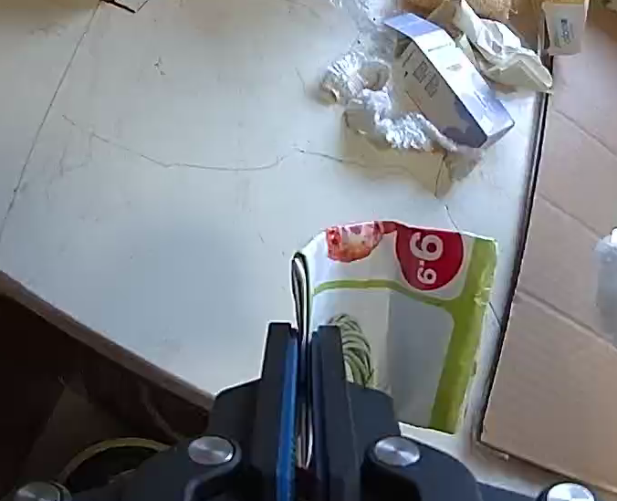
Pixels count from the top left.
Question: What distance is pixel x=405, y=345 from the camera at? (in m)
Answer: 0.141

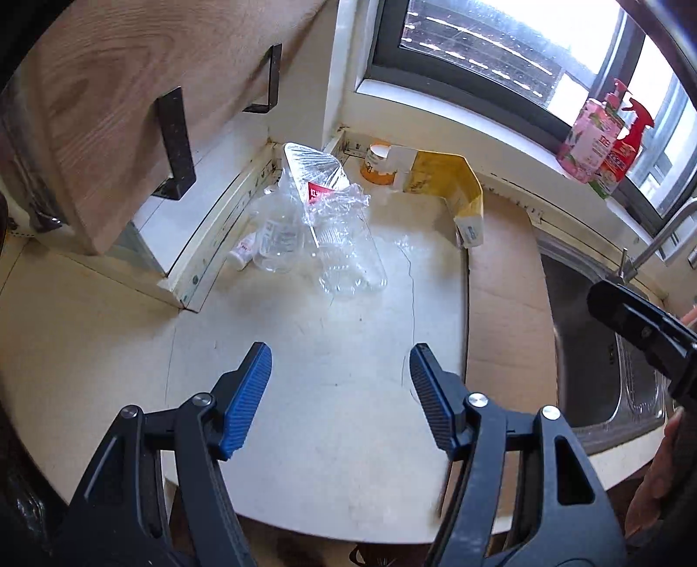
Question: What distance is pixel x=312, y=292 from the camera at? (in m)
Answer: 0.289

